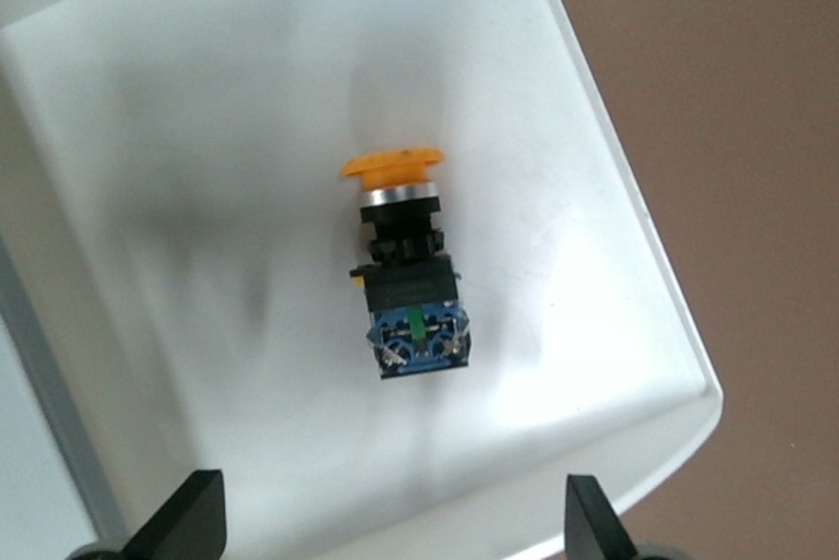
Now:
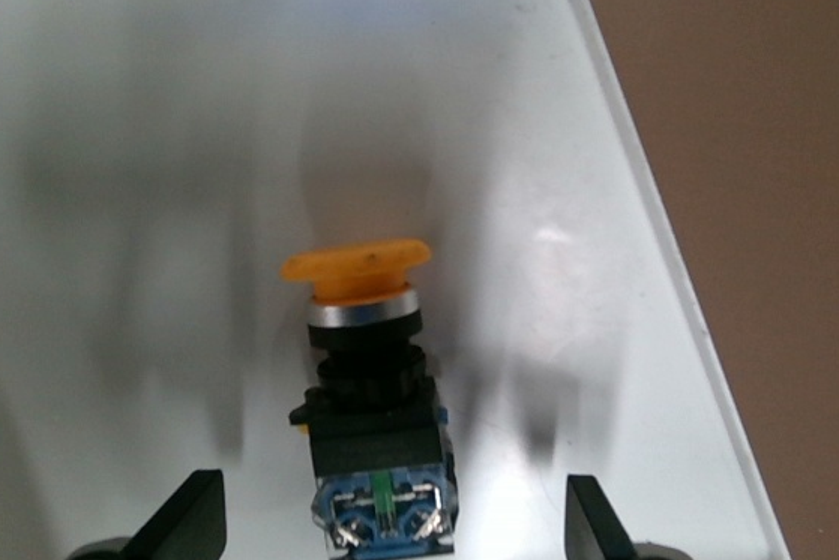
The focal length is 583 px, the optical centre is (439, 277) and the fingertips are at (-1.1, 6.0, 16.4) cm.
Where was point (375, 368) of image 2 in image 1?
[409, 232]
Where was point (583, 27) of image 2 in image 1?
out of view
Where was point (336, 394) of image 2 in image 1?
[382, 253]
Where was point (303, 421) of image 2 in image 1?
[360, 273]
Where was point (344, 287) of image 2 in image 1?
[385, 178]
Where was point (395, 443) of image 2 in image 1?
[425, 286]
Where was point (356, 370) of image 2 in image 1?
[395, 234]
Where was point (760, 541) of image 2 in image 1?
[698, 374]
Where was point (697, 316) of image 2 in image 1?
[640, 202]
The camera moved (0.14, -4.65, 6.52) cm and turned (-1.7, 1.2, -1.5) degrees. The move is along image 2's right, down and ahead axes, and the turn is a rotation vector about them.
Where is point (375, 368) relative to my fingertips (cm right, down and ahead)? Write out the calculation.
In image 1: (409, 232)
Lens distortion: small
Without the rotation = (409, 232) rotated by (1.7, -1.2, 1.5) degrees = (398, 214)
Shift in y = 214 - 368 = -154 px
Pixels from centre = 214 - 277 = -63 px
Depth = (focal length * move down - pixels from centre * move ahead) / shift = (583 * (-4.65) - (-63) * 6.52) / (-154) = (-2710.95 - (-410.76)) / (-154) = -2300.19 / (-154) = 14.9 cm
Right of the camera = (x - centre x) * depth / focal length = (375 - 439) * 14.9 / 583 = -1.6 cm
Down from the camera = (y - centre y) * depth / focal length = (368 - 277) * 14.9 / 583 = 2.3 cm
Offset = (right, down, depth) - fingertips = (-1.6, 2.3, 14.9) - (-1.1, 6.0, 16.4) = (-0.5, -3.7, -1.5) cm
Between the fingers? no
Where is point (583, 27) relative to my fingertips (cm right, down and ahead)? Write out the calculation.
In image 1: out of view, so can't triangulate
Depth by eye: about 16.4 cm
Right of the camera = (x - centre x) * depth / focal length = (583 - 439) * 16.4 / 583 = 4.1 cm
Down from the camera = (y - centre y) * depth / focal length = (27 - 277) * 16.4 / 583 = -7.0 cm
Offset = (right, down, depth) - fingertips = (4.1, -7.0, 16.4) - (-1.1, 6.0, 16.4) = (5.2, -13.0, 0.0) cm
Between the fingers? no
